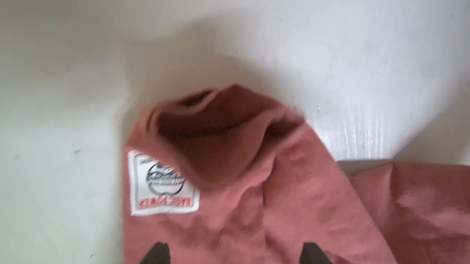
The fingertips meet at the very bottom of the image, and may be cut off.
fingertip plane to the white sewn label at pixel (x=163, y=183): 5cm
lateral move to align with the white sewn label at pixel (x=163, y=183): left: 4cm
